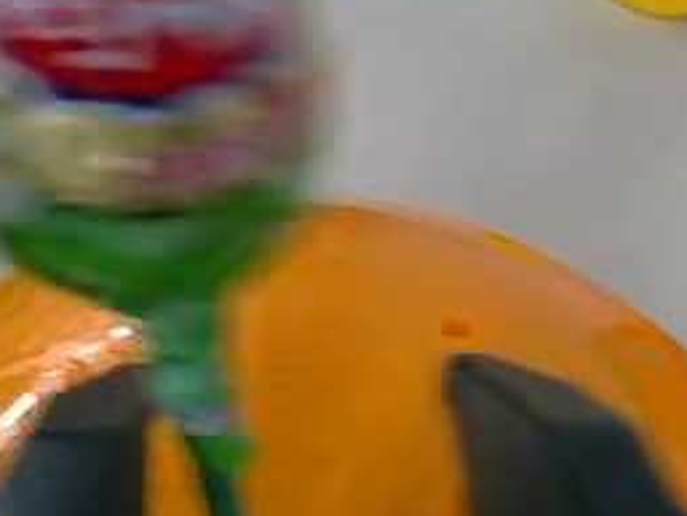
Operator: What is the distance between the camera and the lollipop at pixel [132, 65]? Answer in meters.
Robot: 0.082
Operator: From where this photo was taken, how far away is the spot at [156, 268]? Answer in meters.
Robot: 0.086
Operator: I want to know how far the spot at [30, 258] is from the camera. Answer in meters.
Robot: 0.087
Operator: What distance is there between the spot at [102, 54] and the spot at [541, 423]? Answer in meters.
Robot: 0.044
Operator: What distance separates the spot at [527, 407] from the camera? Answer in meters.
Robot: 0.084
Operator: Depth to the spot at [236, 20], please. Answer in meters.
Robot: 0.086
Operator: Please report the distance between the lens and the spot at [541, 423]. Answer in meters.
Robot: 0.082
